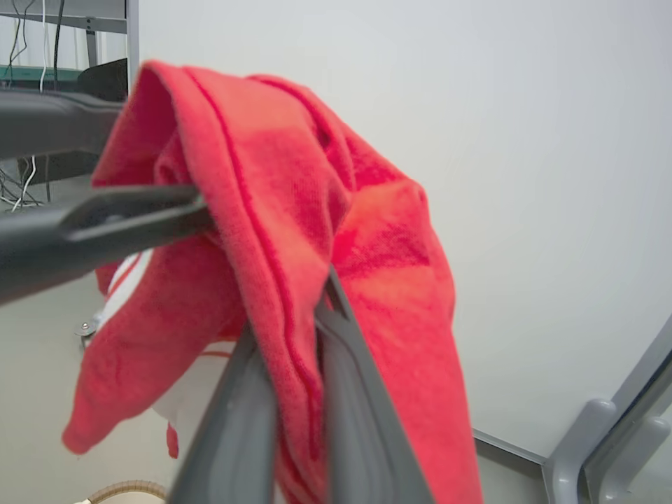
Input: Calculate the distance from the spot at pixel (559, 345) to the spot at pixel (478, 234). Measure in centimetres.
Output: about 22.0 cm
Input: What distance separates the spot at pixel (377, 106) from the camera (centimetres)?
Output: about 52.2 cm
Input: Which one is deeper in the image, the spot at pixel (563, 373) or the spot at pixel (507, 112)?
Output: the spot at pixel (563, 373)
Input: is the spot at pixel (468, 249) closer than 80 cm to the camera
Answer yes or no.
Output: yes
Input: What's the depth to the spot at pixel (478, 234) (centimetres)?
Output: about 54.1 cm
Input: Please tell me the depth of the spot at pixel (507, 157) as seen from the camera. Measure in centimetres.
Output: about 49.2 cm
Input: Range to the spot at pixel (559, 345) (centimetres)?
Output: about 56.0 cm
